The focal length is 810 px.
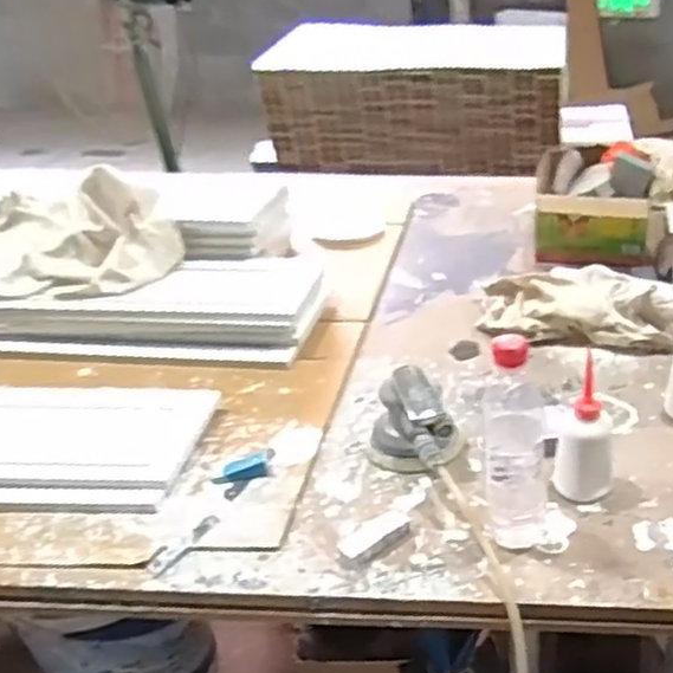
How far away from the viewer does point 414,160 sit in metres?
2.524

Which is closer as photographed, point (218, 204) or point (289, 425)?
point (289, 425)

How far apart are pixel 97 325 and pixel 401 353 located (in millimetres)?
419

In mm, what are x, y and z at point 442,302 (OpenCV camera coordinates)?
(166, -48, 1278)

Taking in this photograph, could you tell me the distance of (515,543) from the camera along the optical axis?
2.600ft

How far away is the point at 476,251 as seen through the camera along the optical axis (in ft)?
4.847

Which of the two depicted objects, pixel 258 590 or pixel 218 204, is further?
pixel 218 204

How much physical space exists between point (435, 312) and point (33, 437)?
22.24 inches

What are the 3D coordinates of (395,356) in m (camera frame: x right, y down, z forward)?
(0.085, 0.032, 1.153)

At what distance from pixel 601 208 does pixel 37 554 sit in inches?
36.58

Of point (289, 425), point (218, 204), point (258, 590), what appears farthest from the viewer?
point (218, 204)

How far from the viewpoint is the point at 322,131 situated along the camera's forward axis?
2534 millimetres

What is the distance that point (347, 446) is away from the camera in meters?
0.983

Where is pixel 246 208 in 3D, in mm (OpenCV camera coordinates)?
(-123, -181, 1383)

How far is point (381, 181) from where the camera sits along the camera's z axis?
171.5 centimetres

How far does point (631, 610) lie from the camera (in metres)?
0.690

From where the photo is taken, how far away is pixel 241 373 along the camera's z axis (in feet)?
3.774

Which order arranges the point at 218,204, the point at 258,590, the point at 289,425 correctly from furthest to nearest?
the point at 218,204
the point at 289,425
the point at 258,590

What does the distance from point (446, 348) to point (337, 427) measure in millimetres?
228

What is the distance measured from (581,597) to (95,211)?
896mm

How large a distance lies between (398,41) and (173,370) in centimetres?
189.1

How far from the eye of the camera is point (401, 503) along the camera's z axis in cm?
87.7
